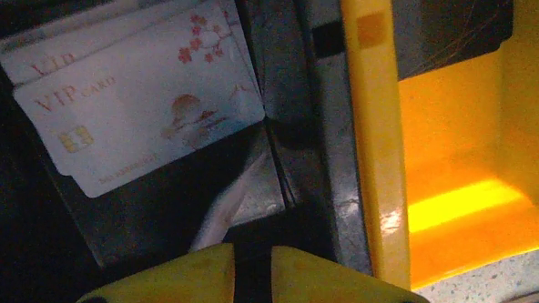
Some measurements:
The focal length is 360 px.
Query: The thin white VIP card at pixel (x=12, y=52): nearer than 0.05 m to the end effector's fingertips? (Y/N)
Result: N.
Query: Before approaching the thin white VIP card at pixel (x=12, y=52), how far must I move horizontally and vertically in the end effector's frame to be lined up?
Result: Left: 0.091 m; up: 0.040 m.
